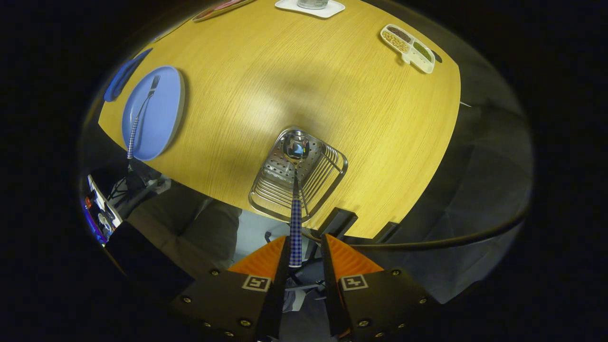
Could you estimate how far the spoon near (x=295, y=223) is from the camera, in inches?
6.3
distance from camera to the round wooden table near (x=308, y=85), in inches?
7.9
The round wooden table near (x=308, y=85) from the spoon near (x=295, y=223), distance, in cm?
22.2
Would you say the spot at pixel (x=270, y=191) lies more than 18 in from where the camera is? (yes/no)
No
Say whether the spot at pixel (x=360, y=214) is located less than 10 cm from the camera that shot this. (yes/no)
No
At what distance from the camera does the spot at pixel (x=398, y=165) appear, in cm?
27.6
